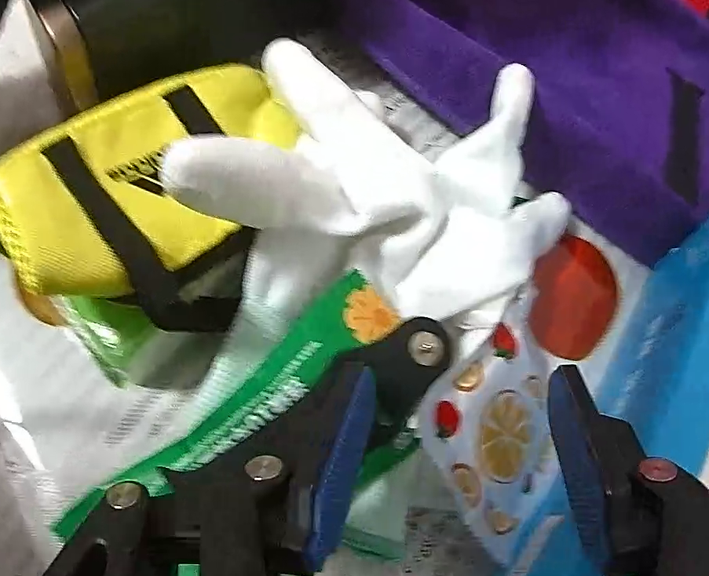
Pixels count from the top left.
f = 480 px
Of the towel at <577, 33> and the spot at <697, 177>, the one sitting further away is the towel at <577, 33>.
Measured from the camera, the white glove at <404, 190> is 5.6 inches away.
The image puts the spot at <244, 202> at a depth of 5.0 inches.
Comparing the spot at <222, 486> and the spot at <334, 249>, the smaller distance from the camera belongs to the spot at <222, 486>.
